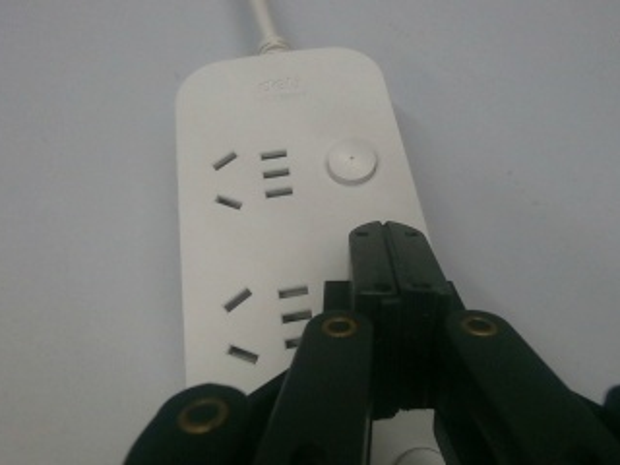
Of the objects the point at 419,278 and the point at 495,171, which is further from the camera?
the point at 495,171

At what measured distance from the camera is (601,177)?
0.493 ft

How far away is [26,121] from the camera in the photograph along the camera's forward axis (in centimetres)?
17.0

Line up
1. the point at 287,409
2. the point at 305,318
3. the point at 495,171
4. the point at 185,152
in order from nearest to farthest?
the point at 287,409 < the point at 305,318 < the point at 185,152 < the point at 495,171

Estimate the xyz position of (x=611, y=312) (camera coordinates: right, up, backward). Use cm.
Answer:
(9.9, -2.6, -13.1)

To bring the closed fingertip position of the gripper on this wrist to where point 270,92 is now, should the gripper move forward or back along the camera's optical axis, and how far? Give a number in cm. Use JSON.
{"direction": "forward", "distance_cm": 2.0}

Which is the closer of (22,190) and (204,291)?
(204,291)

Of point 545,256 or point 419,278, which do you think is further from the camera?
point 545,256

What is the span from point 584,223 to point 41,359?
0.18 metres

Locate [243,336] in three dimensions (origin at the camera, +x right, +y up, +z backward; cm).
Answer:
(-1.6, -2.5, -10.3)

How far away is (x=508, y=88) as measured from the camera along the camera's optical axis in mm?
168

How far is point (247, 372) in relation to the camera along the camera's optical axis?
3.93 inches

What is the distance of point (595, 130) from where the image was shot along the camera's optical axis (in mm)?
158

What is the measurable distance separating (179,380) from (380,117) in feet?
0.33

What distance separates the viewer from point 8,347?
0.14 metres

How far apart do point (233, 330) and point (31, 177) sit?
0.360ft

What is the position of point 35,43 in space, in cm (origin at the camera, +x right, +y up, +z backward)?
(-11.7, 8.1, -18.7)

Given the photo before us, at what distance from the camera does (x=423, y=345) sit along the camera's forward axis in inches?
2.84

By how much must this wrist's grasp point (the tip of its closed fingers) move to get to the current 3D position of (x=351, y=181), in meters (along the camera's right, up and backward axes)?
(-0.004, 0.021, -0.005)

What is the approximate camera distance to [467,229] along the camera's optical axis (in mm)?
145

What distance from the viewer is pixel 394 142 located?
0.12m

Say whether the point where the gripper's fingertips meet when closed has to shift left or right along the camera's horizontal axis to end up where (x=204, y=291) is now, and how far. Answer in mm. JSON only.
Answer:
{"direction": "left", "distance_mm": 42}

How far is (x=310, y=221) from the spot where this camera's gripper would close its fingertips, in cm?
1.8

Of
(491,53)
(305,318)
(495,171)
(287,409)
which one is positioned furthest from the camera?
(491,53)

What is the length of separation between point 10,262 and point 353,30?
159 mm

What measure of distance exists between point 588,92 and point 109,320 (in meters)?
0.20

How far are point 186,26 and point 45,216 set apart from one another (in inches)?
3.91
